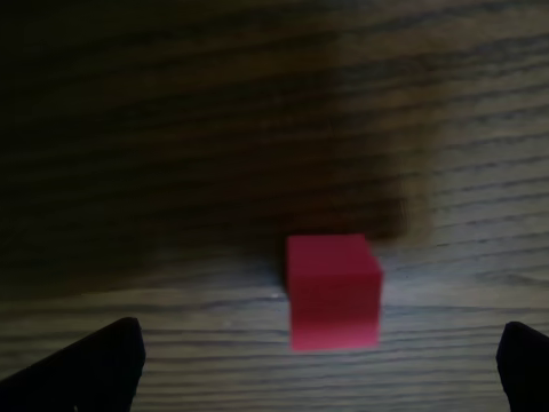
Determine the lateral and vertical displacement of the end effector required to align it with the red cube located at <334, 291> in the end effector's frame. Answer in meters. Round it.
0.00 metres to the right, 0.01 metres up
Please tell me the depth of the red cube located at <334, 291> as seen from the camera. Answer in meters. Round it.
0.10 metres
